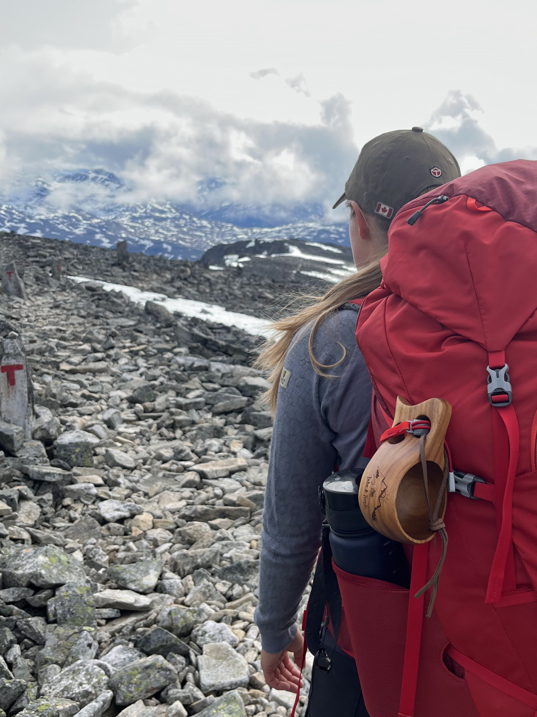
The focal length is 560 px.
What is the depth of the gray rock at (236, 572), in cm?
427.3
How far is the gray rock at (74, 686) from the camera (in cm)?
283.8
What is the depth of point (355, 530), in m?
1.40
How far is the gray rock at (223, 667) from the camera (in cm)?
316.8
